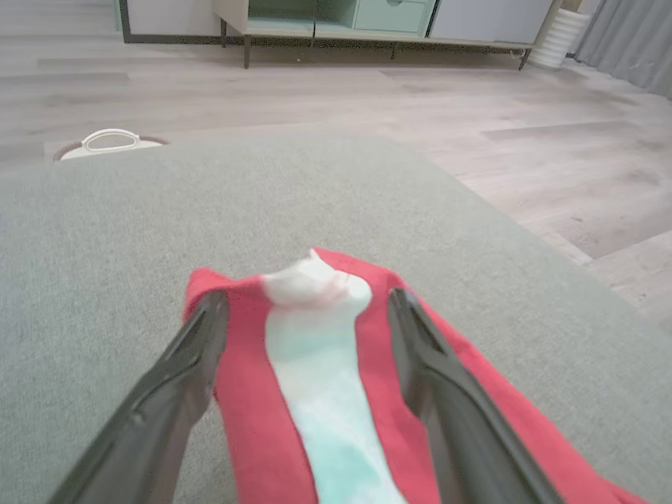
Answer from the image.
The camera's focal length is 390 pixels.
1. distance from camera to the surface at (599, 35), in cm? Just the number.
322.2
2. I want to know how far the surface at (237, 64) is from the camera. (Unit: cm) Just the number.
178.2
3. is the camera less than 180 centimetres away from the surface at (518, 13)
no
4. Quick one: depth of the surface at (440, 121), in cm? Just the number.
167.6
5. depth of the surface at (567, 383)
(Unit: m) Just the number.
0.245
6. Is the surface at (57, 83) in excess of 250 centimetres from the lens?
no
